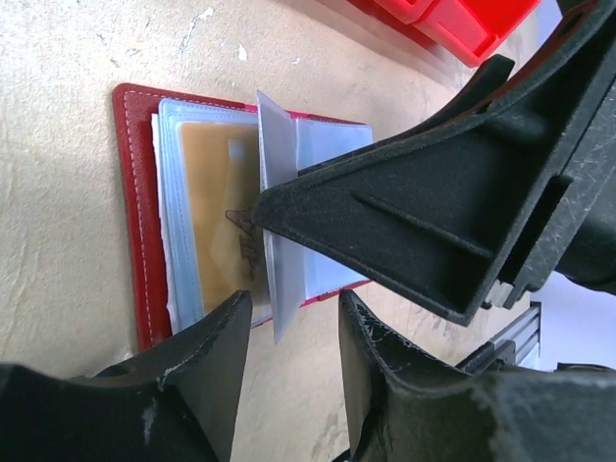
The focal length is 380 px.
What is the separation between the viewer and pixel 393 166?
124 mm

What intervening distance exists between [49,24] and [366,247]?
4.87 inches

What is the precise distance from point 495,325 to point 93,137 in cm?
51.7

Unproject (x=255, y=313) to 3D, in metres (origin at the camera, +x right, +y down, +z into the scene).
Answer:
(-0.025, 0.040, 0.185)

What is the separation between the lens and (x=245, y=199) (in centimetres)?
17.5

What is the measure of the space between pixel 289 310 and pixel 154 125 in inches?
3.79

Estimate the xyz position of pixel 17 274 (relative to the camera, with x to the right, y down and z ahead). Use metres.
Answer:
(-0.089, 0.013, 0.116)

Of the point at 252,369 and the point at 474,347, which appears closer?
the point at 252,369

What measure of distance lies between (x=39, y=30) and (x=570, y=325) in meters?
0.788

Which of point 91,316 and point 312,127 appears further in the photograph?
point 312,127

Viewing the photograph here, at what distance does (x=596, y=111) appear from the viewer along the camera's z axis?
0.333 ft

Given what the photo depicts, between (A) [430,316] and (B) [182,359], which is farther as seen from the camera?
(A) [430,316]

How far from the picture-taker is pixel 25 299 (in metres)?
0.118

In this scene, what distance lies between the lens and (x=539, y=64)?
105mm

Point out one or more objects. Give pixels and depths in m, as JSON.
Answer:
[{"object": "gold-brown card", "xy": [217, 206], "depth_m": 0.164}]

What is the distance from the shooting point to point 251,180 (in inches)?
6.96

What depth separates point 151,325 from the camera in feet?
0.480

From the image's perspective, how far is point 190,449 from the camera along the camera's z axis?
7.0 cm
